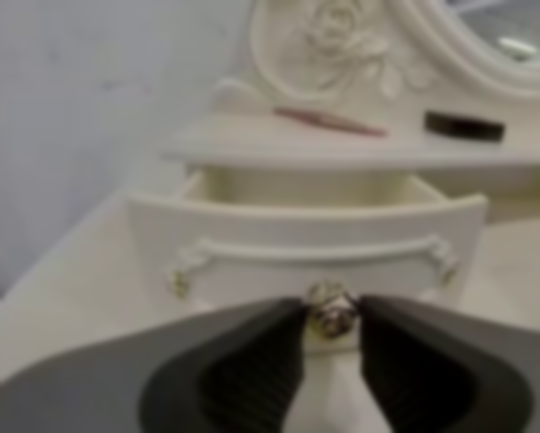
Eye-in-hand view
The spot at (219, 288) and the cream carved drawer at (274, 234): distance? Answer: roughly 38mm
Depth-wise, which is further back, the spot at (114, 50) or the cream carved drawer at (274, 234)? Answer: the spot at (114, 50)
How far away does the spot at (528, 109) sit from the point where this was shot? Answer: roughly 256mm
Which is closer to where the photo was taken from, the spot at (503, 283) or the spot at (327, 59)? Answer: the spot at (503, 283)
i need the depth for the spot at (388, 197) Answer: roughly 189mm
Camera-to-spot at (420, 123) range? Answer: roughly 276mm
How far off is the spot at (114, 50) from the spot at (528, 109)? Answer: roughly 543mm
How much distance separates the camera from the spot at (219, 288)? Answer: roughly 127mm
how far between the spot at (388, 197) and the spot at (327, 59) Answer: roughly 153mm
